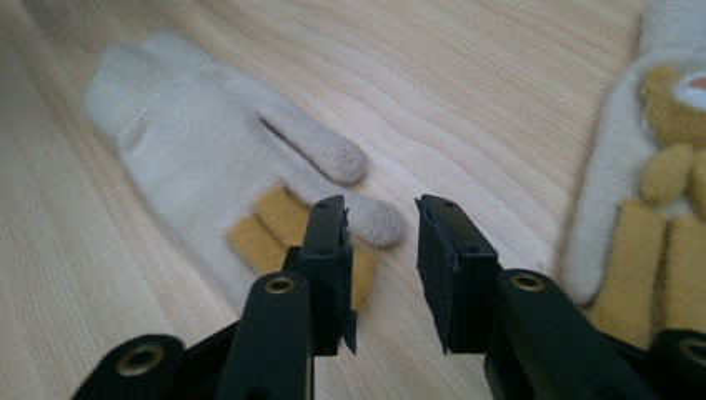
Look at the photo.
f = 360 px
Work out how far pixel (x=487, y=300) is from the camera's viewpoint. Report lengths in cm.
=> 7.4 cm
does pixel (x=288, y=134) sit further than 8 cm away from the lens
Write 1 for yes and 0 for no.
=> 1
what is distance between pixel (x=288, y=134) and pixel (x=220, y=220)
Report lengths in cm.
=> 5.4 cm
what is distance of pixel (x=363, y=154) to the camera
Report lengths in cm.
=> 18.7 cm
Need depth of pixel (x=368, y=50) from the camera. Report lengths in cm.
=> 22.3 cm
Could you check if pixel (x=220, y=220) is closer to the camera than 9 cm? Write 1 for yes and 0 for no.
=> 0
